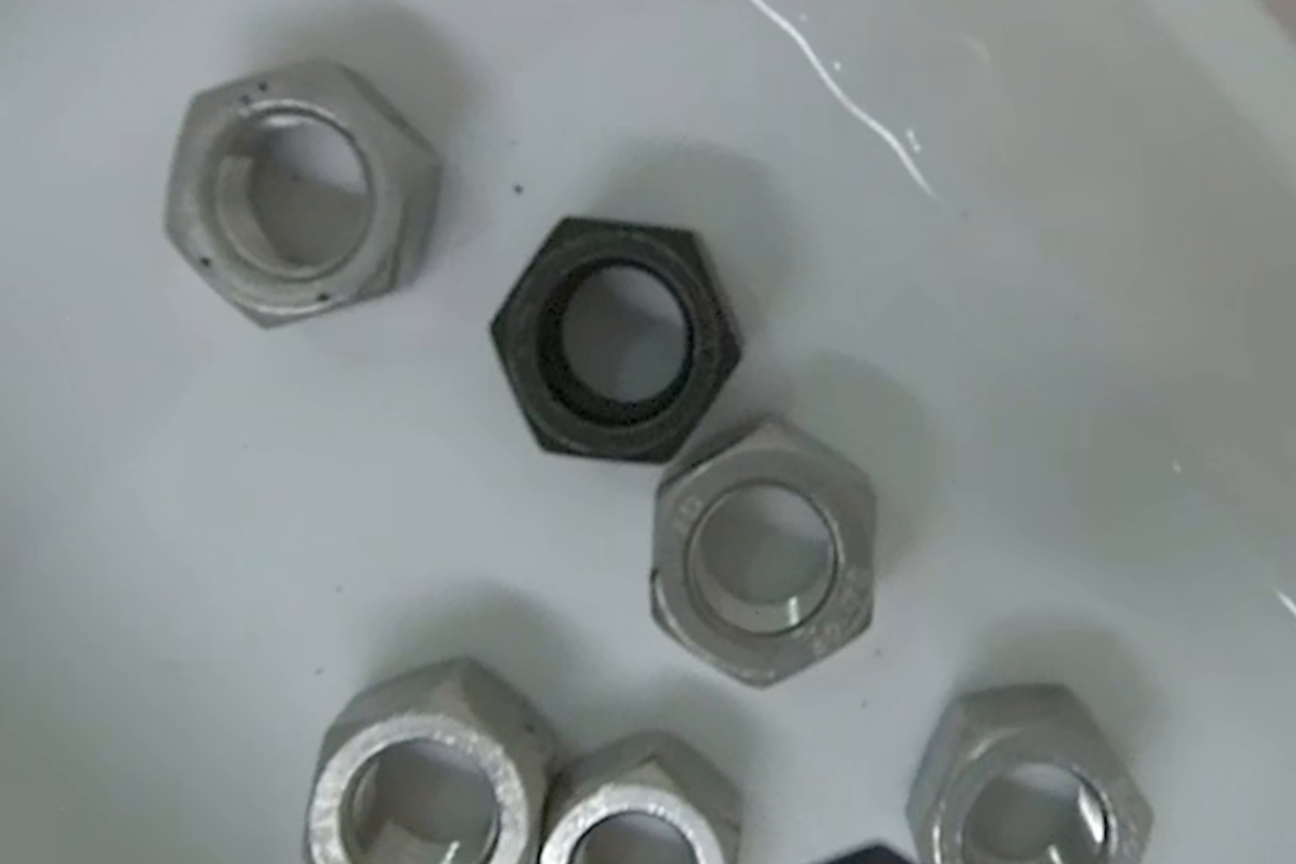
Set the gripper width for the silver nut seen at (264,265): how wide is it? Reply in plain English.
Best guess: 1.1 in.
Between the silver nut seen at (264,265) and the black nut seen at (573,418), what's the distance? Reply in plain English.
~1.4 in
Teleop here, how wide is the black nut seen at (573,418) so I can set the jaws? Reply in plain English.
The black nut seen at (573,418): about 1.0 in.
